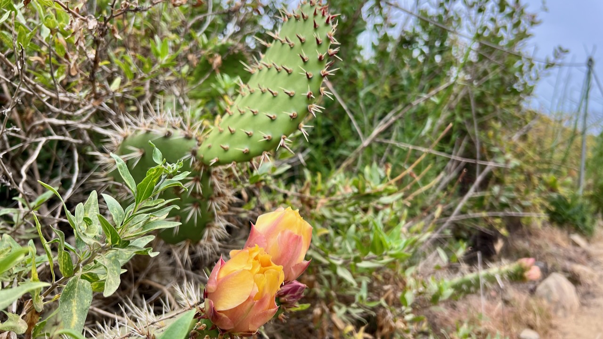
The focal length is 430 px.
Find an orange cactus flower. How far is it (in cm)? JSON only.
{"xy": [243, 292], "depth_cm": 36.0}
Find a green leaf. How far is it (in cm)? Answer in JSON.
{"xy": [44, 246], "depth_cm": 36.0}
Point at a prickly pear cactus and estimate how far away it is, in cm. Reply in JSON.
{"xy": [193, 182], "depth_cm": 58.7}
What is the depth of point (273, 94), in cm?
57.1
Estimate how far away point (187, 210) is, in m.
0.609
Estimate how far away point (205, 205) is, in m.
0.619
